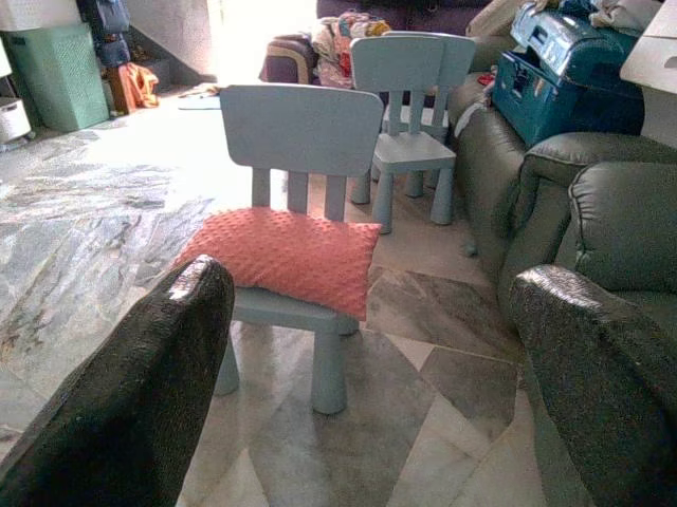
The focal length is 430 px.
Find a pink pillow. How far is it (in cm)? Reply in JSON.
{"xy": [304, 258], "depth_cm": 86.8}
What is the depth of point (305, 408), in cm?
100.7
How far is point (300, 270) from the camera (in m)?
0.854
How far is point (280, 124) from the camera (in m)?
0.967
